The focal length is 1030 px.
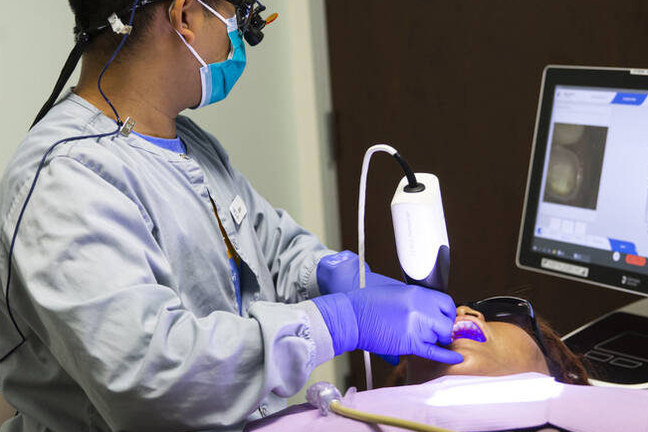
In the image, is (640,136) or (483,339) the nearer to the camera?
(483,339)

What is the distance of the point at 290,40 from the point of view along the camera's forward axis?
9.94 ft

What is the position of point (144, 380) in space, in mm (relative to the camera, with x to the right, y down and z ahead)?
(-213, 196, 1225)

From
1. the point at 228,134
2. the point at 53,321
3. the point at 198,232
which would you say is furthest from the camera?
the point at 228,134

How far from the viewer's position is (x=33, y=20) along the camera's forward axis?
2328mm

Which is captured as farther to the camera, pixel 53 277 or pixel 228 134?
pixel 228 134

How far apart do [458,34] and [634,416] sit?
68.8 inches

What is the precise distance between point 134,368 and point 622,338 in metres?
0.91

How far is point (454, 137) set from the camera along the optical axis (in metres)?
2.85

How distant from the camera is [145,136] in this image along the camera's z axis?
5.05ft

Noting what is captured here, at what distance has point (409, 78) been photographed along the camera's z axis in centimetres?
290

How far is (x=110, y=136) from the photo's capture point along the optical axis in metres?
1.47

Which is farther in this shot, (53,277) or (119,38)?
(119,38)

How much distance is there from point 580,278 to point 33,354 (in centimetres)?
96

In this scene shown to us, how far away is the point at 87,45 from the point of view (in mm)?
1542

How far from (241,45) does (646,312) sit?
0.90 m

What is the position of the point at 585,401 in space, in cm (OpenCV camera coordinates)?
(30, 22, 120)

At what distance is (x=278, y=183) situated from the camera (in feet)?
9.96

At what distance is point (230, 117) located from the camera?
9.36 feet

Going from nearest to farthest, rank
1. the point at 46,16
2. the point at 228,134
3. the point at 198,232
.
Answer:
the point at 198,232 < the point at 46,16 < the point at 228,134

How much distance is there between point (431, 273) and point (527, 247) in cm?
51

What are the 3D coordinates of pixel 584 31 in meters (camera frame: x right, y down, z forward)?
(0.65, -0.46, 2.57)

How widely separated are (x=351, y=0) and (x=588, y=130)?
1.28 metres
